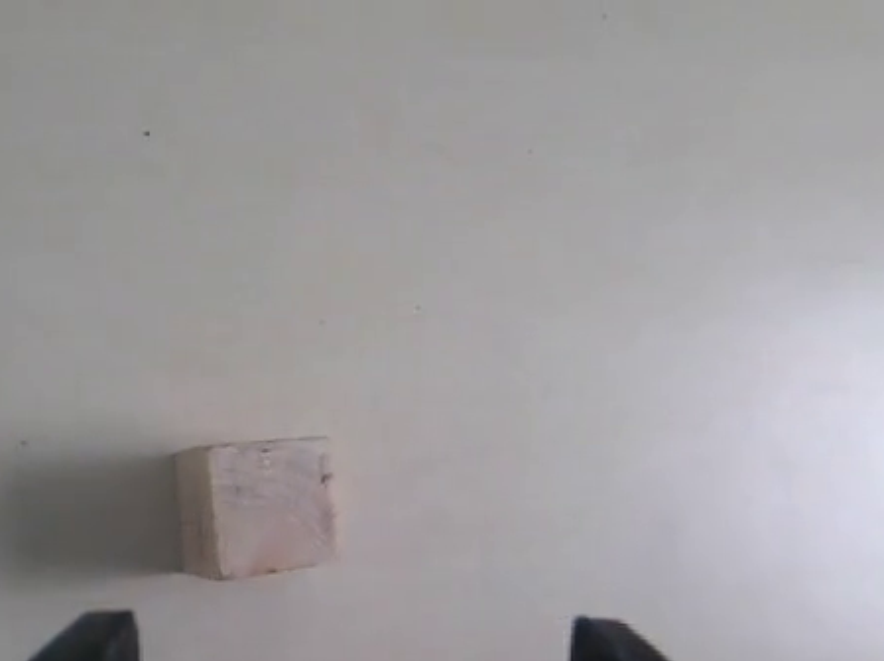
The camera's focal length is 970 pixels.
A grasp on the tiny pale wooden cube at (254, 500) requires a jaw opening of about 4.8 centimetres.
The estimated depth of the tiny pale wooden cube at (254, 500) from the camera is 28.4 centimetres.
